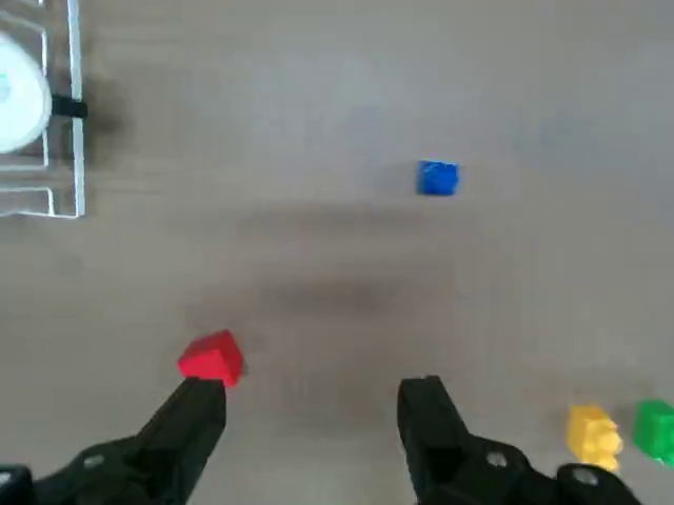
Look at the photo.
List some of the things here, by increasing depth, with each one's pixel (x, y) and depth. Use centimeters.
white round lid: [25, 96], 30.4 cm
blue cube: [438, 178], 39.3 cm
white wire rack: [46, 178], 42.2 cm
red block: [217, 356], 42.4 cm
yellow block: [593, 438], 47.7 cm

